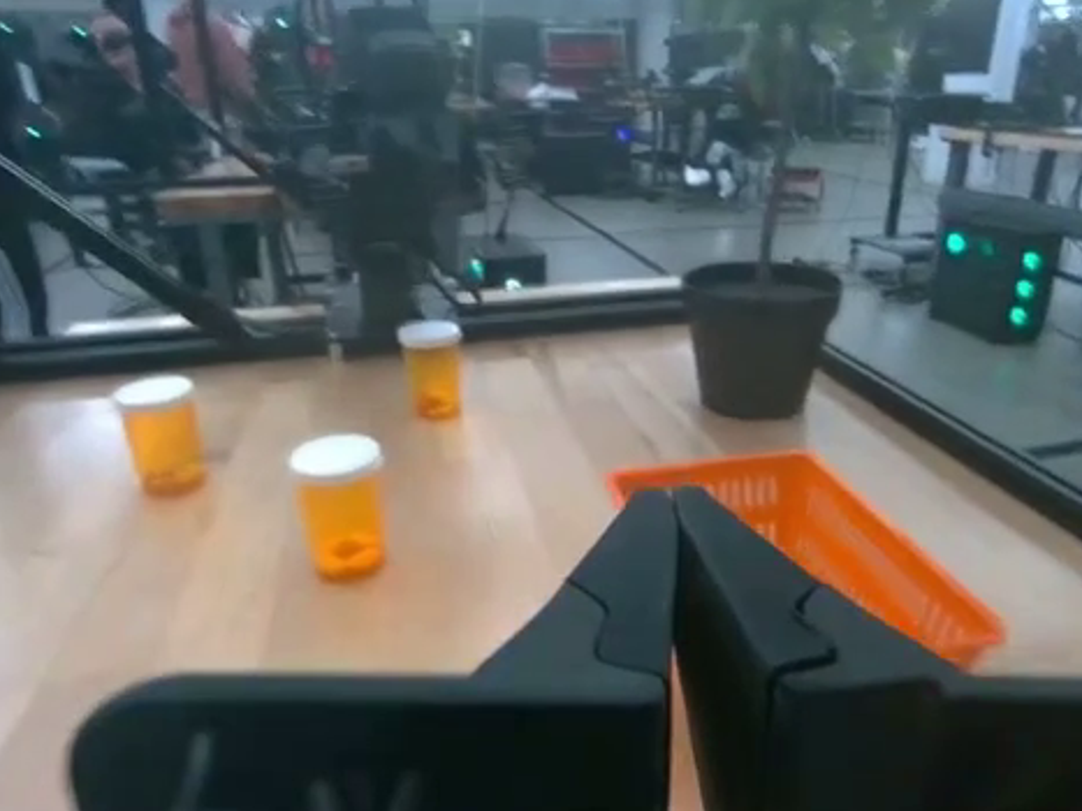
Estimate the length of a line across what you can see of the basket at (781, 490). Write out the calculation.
Actual size ≈ 15.3 cm
Opposite edges: (682, 464), (992, 611)
Apparent size = √((992 - 682)² + (611 - 464)²) = 343 px
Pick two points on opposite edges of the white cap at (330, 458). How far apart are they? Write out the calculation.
Actual size ≈ 4.5 cm
Opposite edges: (290, 458), (381, 458)
Apparent size = 381 - 290 = 91 px
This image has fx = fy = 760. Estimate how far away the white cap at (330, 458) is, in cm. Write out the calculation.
Depth = focal length × actual size / apparent size = 760 × 4.5 / 91 = 37.6 cm
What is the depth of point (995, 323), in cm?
329.1
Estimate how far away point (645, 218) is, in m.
4.363
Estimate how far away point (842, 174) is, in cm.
452.7
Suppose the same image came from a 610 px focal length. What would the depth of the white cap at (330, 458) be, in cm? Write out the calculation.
Depth = focal length × actual size / apparent size = 610 × 4.5 / 91 = 30.2 cm
